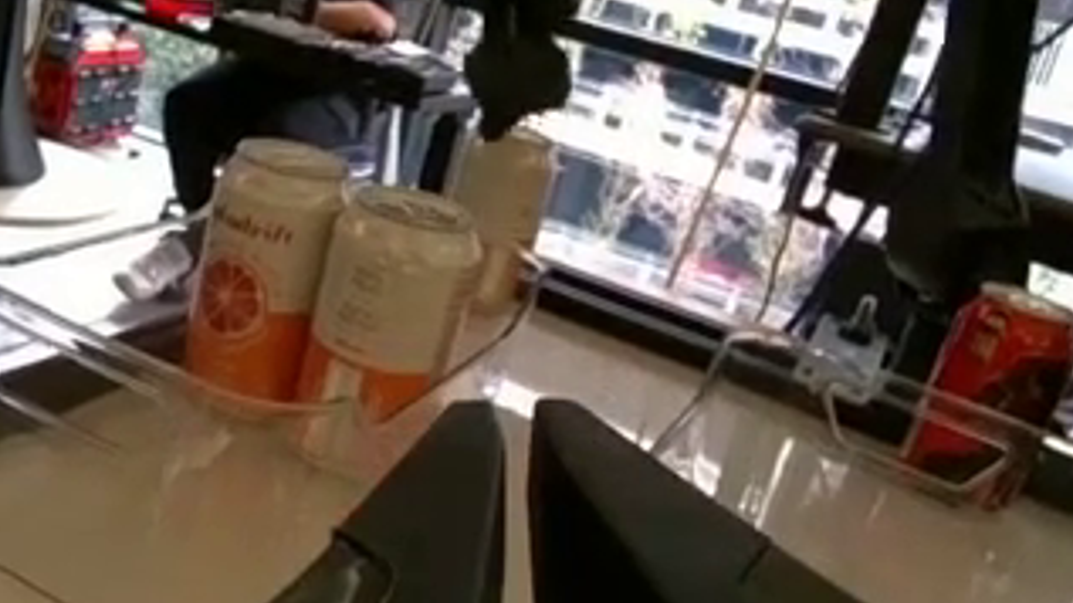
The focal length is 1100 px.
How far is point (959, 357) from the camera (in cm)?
63.8
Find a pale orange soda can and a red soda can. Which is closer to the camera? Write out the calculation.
Pale orange soda can: pixel (282, 191), depth ~ 46.6 cm
Red soda can: pixel (1010, 350), depth ~ 61.0 cm
Depths: 46.6 < 61.0
Closer to the camera: pale orange soda can
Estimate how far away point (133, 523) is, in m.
0.424
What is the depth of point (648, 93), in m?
3.369
